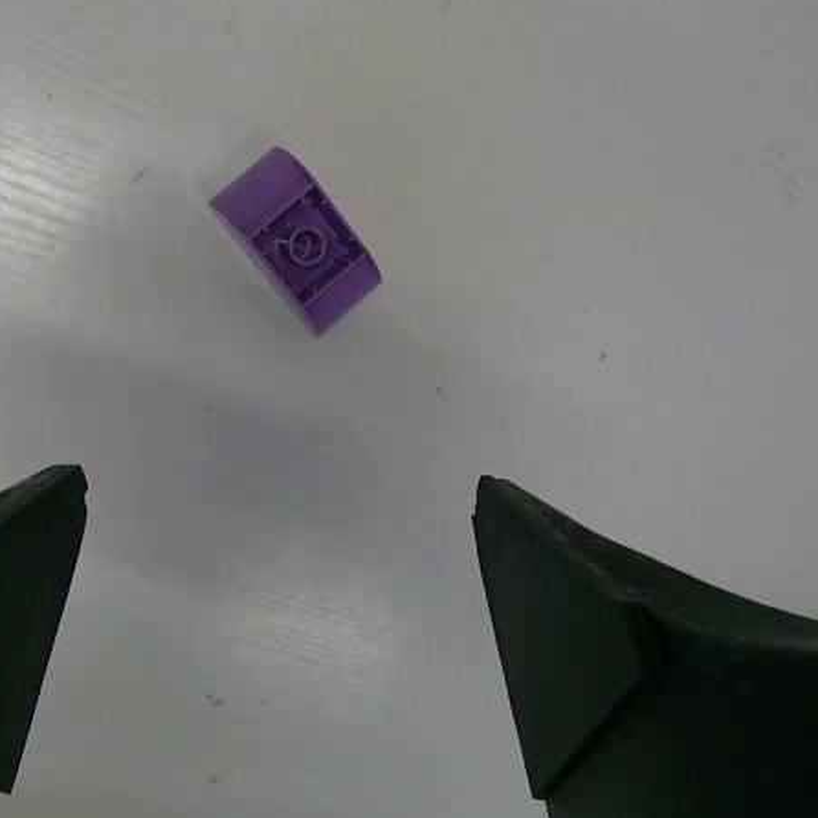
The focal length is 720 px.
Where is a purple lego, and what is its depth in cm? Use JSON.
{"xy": [277, 208], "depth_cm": 24.2}
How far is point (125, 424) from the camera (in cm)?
26.8
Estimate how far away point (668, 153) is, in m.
0.298
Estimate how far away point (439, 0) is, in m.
0.261
